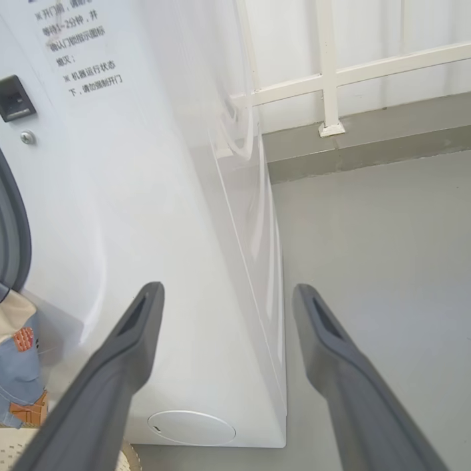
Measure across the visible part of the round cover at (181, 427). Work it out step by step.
Real size ≈ 10.3 cm
Edges: (149, 426), (235, 430)
Size in pixels = √((235 - 149)² + (430 - 426)²) = 86 px
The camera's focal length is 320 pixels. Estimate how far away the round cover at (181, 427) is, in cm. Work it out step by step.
Depth = focal length · real size / size in pixels = 320 · 10.3 / 86 = 38.3 cm
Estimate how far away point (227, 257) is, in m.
0.211
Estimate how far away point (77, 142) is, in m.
0.166
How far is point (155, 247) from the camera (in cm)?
20.4
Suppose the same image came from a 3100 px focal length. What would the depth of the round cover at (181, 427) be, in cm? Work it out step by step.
Depth = focal length · real size / size in pixels = 3100 · 10.3 / 86 = 371.3 cm
